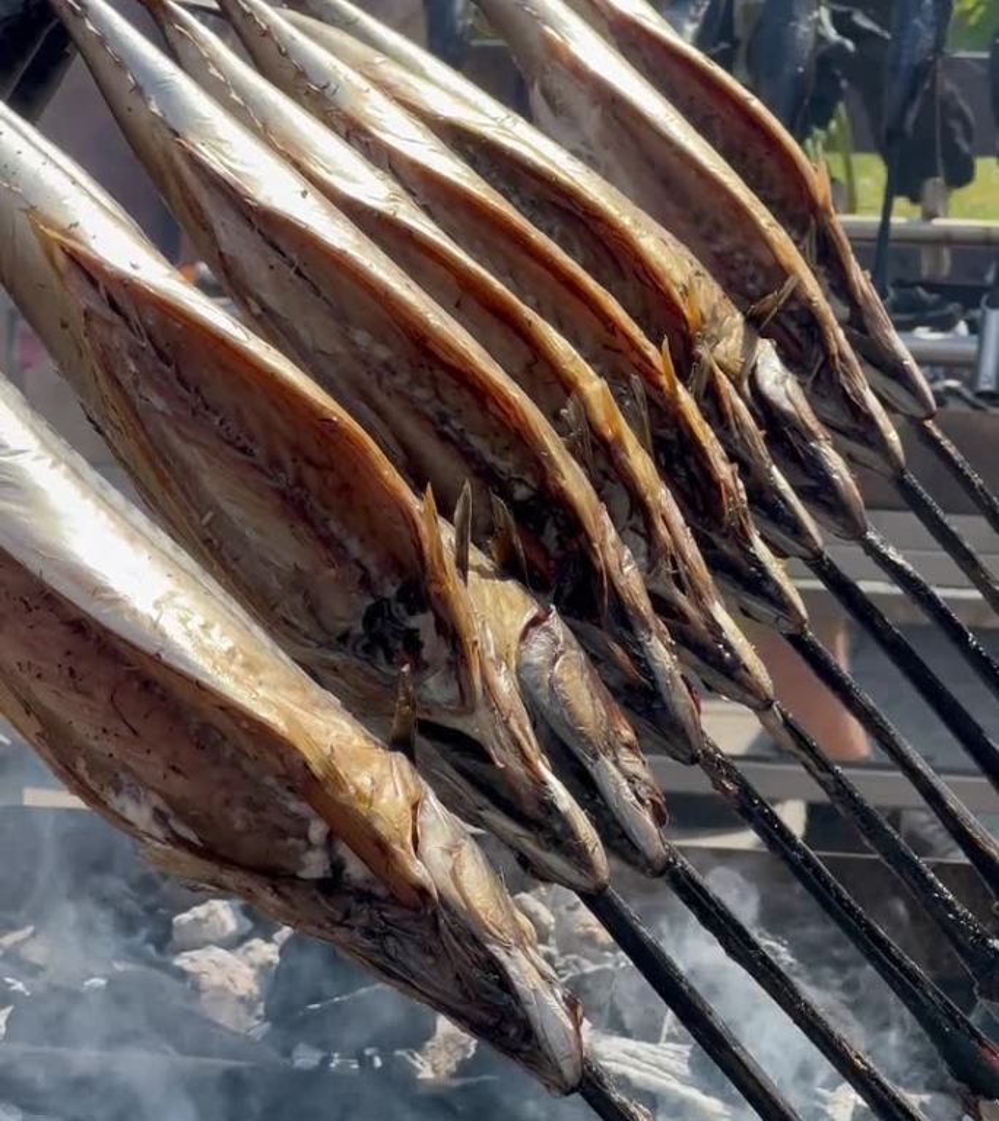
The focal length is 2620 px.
From where the picture was taken, the metal skewer near (688, 1004) is about seventy-four centimetres away.
